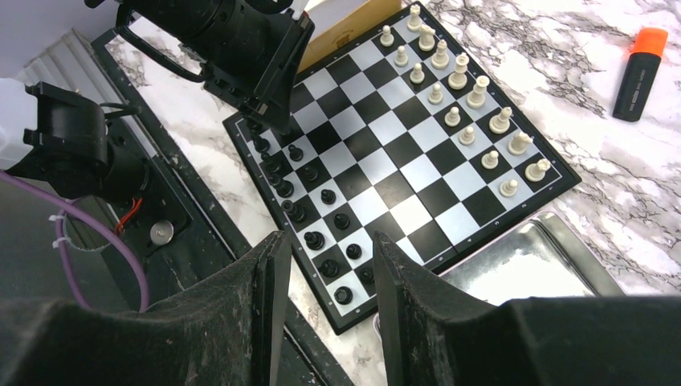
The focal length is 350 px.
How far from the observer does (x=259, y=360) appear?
99mm

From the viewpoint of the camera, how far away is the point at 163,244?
1.319 ft

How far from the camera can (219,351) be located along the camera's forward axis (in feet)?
0.225

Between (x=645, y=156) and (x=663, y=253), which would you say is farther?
(x=645, y=156)

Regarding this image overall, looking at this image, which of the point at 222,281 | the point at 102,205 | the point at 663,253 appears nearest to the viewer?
the point at 222,281

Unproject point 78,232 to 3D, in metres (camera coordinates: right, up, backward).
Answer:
(-0.328, -0.047, -0.429)

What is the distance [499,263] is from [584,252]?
7.9 cm

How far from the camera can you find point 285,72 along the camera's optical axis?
32.1cm

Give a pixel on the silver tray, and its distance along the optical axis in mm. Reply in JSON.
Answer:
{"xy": [514, 265], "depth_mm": 336}

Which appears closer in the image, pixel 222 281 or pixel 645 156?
pixel 222 281

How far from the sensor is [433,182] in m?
0.358

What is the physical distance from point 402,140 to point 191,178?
0.260 m

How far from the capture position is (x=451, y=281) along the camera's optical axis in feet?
1.118

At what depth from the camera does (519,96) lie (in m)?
0.386

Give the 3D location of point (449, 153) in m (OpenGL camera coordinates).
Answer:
(0.112, 0.044, -0.364)

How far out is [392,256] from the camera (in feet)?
0.361

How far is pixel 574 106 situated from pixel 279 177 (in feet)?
1.080

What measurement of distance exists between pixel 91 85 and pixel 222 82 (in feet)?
1.088
